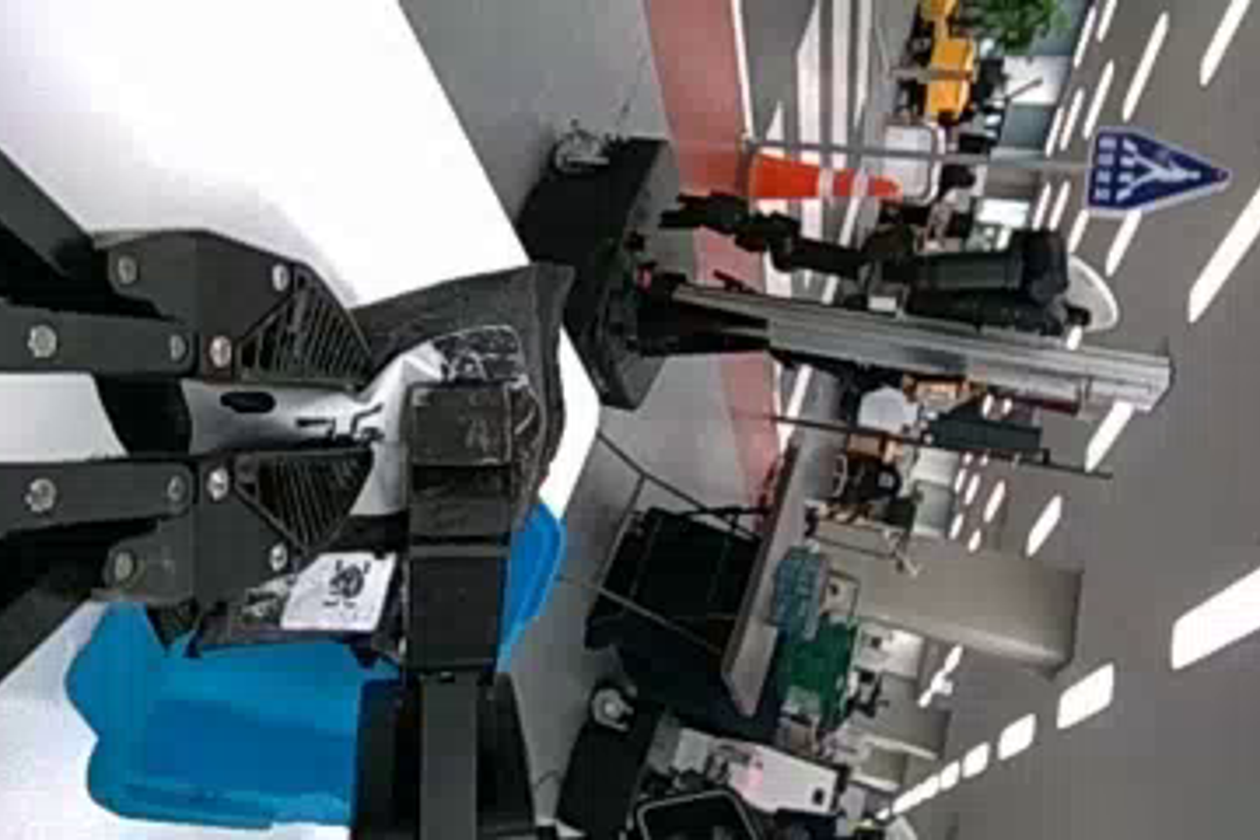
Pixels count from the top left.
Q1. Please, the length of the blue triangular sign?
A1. It measures roughly 0.50 m.

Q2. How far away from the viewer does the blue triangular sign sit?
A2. Close to 2.96 m.

